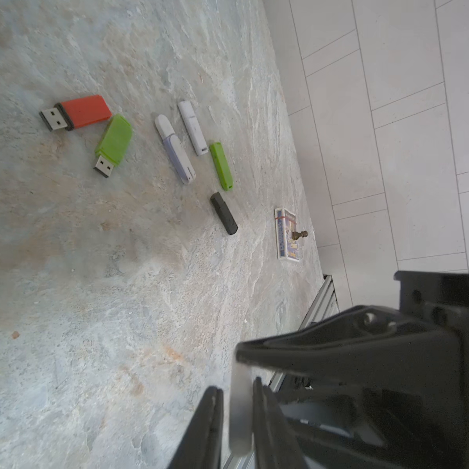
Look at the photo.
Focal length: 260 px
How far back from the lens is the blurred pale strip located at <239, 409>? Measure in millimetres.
81mm

